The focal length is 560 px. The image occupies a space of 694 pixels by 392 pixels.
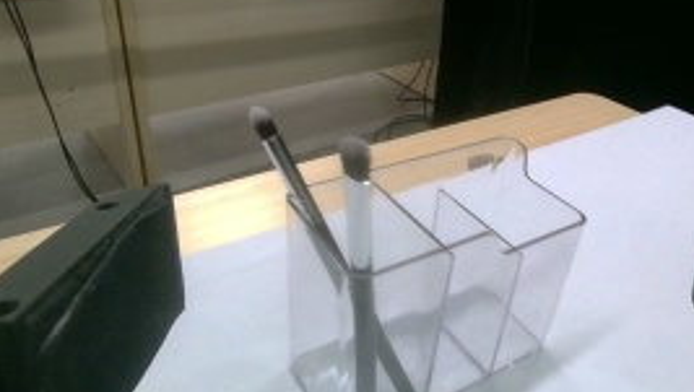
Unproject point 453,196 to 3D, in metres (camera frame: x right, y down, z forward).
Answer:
(0.053, 0.000, 0.279)

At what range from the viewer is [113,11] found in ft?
4.061

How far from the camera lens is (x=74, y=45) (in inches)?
48.45

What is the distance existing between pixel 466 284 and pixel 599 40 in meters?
1.200

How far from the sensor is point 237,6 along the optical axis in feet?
4.599

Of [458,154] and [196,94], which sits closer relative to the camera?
[458,154]

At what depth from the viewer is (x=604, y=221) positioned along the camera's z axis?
403 mm

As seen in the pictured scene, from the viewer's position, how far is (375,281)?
195 millimetres

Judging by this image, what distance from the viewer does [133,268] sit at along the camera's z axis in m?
0.080

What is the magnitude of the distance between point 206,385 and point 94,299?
0.220 metres

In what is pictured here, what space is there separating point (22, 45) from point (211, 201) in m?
0.969

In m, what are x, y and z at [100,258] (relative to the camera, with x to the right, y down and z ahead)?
(-0.031, 0.008, 0.073)

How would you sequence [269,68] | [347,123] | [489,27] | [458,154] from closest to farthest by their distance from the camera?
[458,154], [489,27], [269,68], [347,123]

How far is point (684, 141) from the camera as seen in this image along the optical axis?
0.522 m

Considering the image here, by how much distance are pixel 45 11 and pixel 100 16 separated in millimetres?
106

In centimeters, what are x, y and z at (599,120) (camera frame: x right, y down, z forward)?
(27.7, -8.3, 59.8)

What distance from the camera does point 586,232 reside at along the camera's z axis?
1.285 feet

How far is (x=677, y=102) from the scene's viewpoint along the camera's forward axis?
1.090 m

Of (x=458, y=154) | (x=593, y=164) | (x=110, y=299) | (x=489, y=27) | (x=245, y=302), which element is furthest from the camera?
(x=489, y=27)

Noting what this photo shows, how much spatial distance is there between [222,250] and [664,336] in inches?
10.41

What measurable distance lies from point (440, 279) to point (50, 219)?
147.3 centimetres

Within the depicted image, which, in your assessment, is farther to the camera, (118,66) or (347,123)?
(347,123)

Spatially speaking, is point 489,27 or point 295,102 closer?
point 489,27
